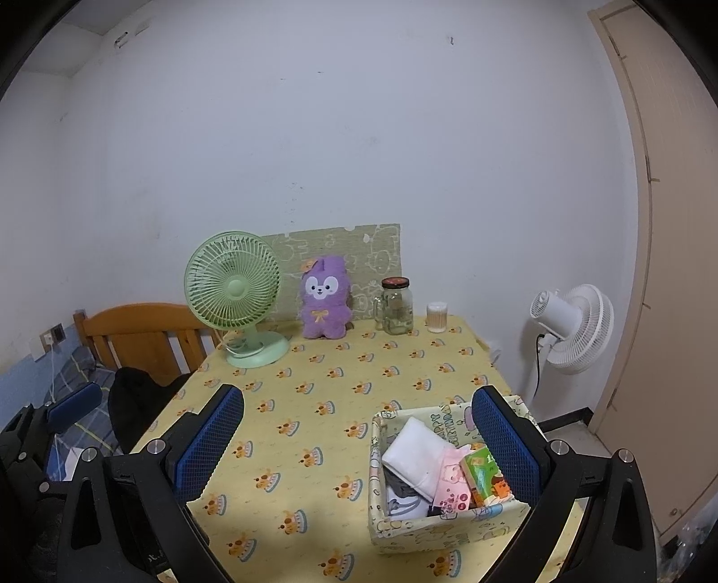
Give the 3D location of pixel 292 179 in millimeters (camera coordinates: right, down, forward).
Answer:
(-179, -360, 694)

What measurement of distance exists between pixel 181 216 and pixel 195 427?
0.880m

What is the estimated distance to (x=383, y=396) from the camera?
0.495 metres

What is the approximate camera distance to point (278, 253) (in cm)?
77.4

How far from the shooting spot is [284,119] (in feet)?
2.053

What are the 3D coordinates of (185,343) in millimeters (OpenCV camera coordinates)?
(-617, 125, 851)

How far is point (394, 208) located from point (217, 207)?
0.522 metres

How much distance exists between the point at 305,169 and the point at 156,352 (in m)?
0.869

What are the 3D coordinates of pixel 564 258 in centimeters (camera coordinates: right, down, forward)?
(72.1, -17.3, 75.1)

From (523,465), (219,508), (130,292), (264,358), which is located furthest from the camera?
(130,292)

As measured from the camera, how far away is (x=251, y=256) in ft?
1.722

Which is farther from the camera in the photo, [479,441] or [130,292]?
[130,292]

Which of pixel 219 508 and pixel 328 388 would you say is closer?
pixel 219 508

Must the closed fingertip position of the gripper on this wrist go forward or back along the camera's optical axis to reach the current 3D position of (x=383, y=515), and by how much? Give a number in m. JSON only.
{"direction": "forward", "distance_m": 0.062}

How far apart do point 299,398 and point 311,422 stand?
0.256ft

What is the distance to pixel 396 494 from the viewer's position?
28.3 centimetres

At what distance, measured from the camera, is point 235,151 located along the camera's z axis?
655mm

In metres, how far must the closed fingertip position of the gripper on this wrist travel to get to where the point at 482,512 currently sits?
0.177

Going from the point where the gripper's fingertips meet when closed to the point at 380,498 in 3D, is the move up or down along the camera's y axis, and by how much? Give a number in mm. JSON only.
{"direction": "down", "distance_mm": 135}

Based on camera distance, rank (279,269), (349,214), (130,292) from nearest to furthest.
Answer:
(279,269) → (349,214) → (130,292)

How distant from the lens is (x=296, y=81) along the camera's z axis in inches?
22.85

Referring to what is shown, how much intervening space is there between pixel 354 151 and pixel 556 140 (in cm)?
68.7

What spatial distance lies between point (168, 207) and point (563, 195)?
1302mm

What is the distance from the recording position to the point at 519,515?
6.88 inches

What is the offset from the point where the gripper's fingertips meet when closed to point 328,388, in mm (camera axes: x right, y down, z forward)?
(-57, 120, 402)

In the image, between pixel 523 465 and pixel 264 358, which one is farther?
pixel 264 358

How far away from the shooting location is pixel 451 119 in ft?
2.040
